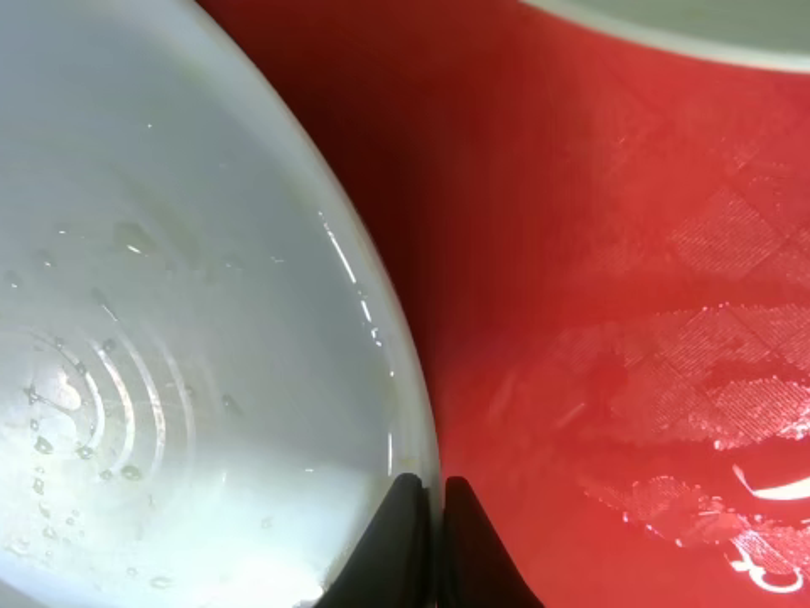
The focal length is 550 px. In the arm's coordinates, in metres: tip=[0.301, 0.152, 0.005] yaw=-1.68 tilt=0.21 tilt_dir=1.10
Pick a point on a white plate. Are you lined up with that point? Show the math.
White plate: pixel (152, 331)
Spot straight below the gripper: (439, 468)
Gap right in the picture ~ -0.053 m
Gap up in the picture ~ 0.025 m
Picture right, in the arm's axes = (cos(yaw), sin(yaw)) = (cos(-1.68), sin(-1.68)) = (-0.109, -0.994)
Picture up, in the arm's axes = (-sin(yaw), cos(yaw)) = (0.994, -0.109)
Move = gap right * picture right + gap up * picture up = -0.053 * (-0.109, -0.994) + 0.025 * (0.994, -0.109) = (0.031, 0.050) m
New position = tip + move = (0.301, 0.152) + (0.031, 0.050) = (0.332, 0.202) m
Distance to move = sqrt(0.031**2 + 0.050**2) = 0.059 m
Lined up (within 0.02 m)? 0.059 >= 0.02, so no
